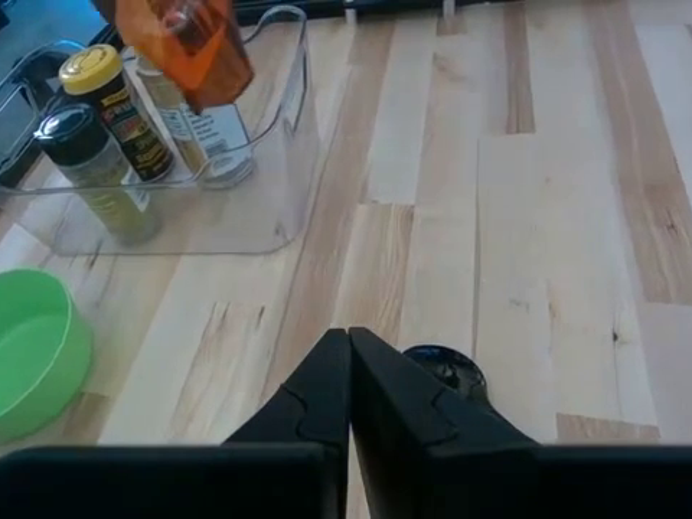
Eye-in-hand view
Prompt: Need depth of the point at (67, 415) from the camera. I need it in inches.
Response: It's about 11.4 inches away.

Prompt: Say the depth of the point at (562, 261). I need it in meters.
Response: I'd say 0.310 meters.

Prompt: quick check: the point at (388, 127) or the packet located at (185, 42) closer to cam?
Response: The packet located at (185, 42), by the look of it.

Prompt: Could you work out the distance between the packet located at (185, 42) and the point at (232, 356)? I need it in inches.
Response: Somewhere around 7.6 inches.

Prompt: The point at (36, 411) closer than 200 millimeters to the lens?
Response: Nope

